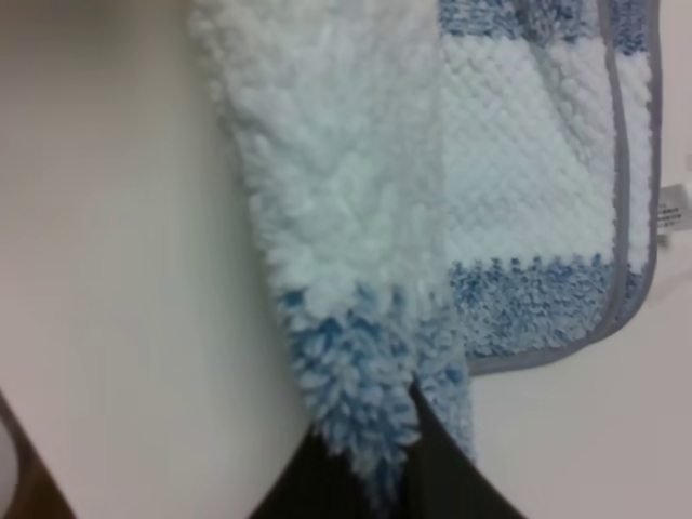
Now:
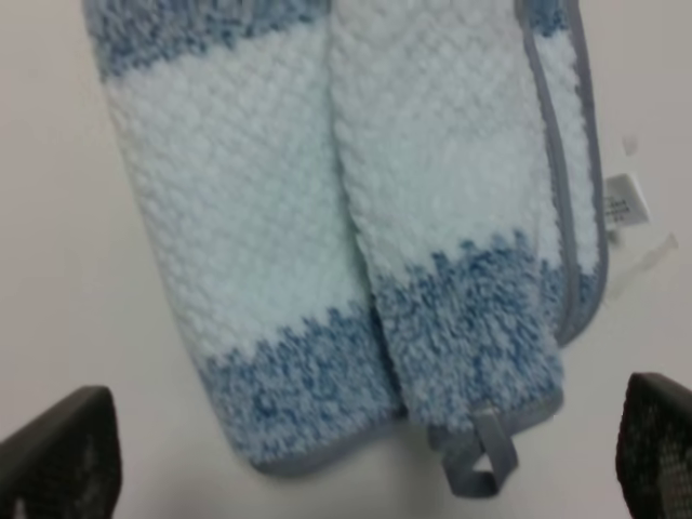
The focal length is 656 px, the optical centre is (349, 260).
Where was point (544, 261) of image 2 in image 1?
[597, 255]
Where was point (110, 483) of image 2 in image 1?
on the gripper
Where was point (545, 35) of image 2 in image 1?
[626, 54]
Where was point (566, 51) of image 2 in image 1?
[642, 70]
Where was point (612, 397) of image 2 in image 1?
[642, 390]
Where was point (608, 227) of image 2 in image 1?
[659, 231]
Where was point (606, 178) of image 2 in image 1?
[663, 187]
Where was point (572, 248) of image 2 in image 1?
[624, 247]
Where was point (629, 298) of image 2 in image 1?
[670, 302]
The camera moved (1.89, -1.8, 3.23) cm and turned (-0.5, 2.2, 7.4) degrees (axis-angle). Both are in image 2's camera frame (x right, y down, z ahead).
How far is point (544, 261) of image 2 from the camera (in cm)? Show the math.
Same point in image 1: (597, 255)
Lens distortion: small
Without the rotation = (597, 255) rotated by (0.5, -2.2, -7.4) degrees = (566, 220)
Disparity in y = 220 - 261 = -41 px
Pixels from centre = 220 - 260 = -40 px
Depth = (focal length * move down - pixels from centre * move ahead) / disparity = (656 * (-1.8) - (-40) * 3.23) / (-41) = (-1180.8 - (-129.2)) / (-41) = -1051.6 / (-41) = 25.6 cm
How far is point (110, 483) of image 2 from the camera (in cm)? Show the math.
Same point in image 1: it moves with the camera, so can't triangulate
Estimated depth ≈ 11.6 cm
